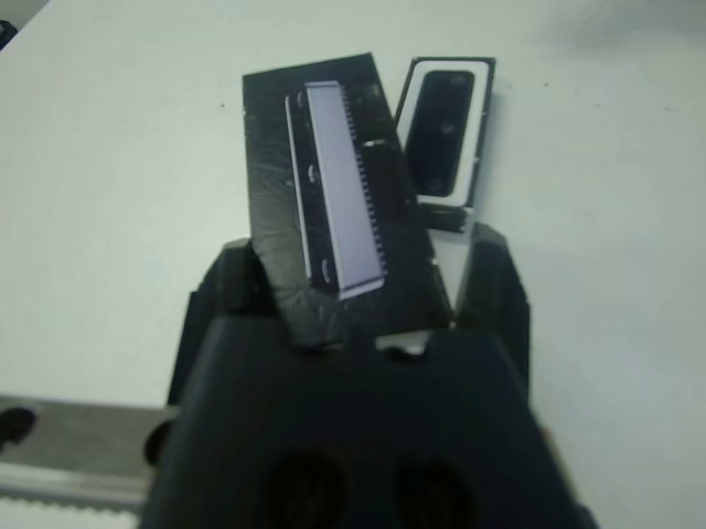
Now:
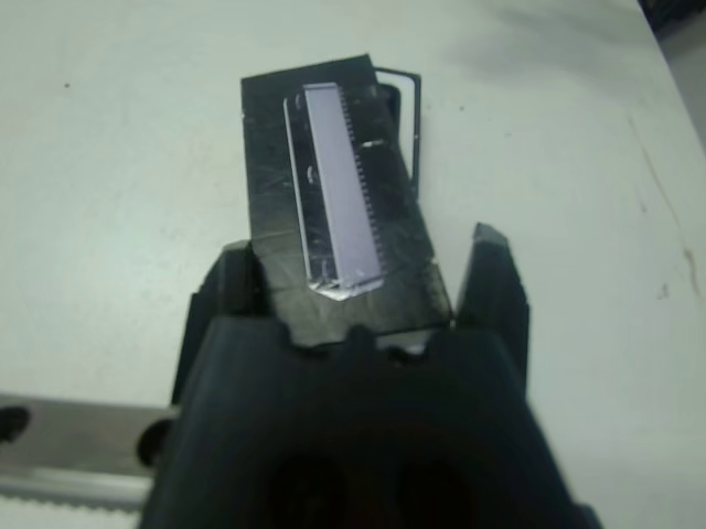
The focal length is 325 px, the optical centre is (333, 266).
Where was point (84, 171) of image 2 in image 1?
[229, 163]
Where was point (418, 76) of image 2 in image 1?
[492, 59]
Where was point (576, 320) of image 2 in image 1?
[650, 286]
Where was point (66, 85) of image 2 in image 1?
[220, 104]
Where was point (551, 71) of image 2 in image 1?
[654, 38]
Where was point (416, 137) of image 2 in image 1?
[482, 114]
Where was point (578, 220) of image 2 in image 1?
[669, 188]
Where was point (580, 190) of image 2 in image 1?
[677, 157]
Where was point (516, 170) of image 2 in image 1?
[600, 139]
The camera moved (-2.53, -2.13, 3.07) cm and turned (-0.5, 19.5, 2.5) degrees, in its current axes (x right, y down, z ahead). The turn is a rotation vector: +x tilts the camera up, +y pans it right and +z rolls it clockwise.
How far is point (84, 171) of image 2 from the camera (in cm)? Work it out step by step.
Same point in image 1: (229, 163)
Lens distortion: small
Without the rotation = (229, 163) rotated by (0.5, -19.5, -2.5) degrees = (79, 147)
Disparity in y = 147 − 171 = -24 px
Pixels from centre = 147 − 266 = -119 px
Depth = (focal length × move down − pixels from centre × move ahead) / disparity = (325 × (-2.13) − (-119) × 3.07) / (-24) = (-692.25 − (-365.33)) / (-24) = -326.92 / (-24) = 13.6 cm
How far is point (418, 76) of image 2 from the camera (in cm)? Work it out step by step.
Same point in image 1: (492, 59)
Lens distortion: small
Without the rotation = (492, 59) rotated by (0.5, -19.5, -2.5) degrees = (363, 70)
Disparity in x = 363 − 418 = -55 px
Pixels from centre = 363 − 333 = 30 px
Depth = (focal length × move right − pixels from centre × move ahead) / disparity = (325 × (-2.53) − 30 × 3.07) / (-55) = (-822.25 − 92.1) / (-55) = -914.35 / (-55) = 16.6 cm
